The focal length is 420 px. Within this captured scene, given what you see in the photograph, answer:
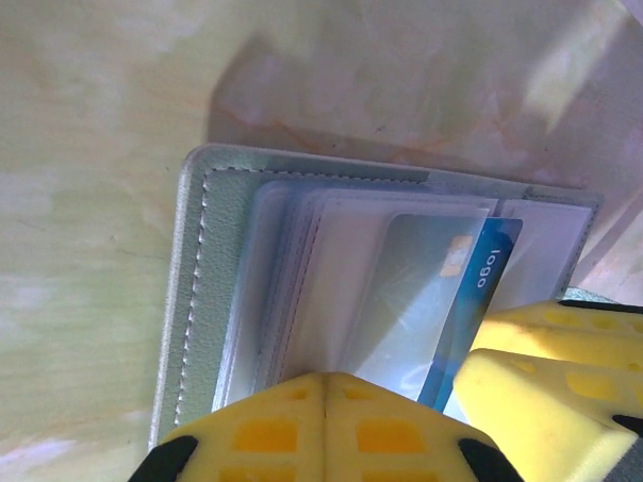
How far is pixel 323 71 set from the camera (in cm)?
7.5

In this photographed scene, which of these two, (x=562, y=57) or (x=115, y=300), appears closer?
(x=115, y=300)

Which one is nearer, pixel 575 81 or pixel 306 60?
pixel 306 60

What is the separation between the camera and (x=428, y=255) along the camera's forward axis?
9.7cm

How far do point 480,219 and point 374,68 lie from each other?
4.6 cm

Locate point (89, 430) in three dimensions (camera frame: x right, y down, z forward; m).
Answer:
(-0.044, 0.036, 0.079)

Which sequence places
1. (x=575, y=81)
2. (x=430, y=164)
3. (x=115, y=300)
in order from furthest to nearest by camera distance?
(x=575, y=81) > (x=430, y=164) > (x=115, y=300)

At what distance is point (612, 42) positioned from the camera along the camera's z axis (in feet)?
0.41

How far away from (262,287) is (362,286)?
0.02 m

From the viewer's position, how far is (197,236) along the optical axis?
68 mm

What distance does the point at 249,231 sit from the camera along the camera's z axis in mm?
71

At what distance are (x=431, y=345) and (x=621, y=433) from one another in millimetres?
44

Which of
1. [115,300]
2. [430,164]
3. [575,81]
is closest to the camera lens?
[115,300]

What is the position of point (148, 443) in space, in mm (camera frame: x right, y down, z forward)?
(-36, 43, 87)

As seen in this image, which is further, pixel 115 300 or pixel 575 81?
pixel 575 81

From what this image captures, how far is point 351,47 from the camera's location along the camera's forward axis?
7.7cm

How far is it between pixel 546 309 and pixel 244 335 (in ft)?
0.34

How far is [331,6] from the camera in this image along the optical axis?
0.234 ft

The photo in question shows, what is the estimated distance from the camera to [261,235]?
0.234 ft

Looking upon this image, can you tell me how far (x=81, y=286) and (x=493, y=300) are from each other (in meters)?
0.12

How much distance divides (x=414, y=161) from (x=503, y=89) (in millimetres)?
32

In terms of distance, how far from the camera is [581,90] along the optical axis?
12.7 centimetres

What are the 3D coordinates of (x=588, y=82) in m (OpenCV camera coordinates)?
(0.082, -0.049, 0.127)
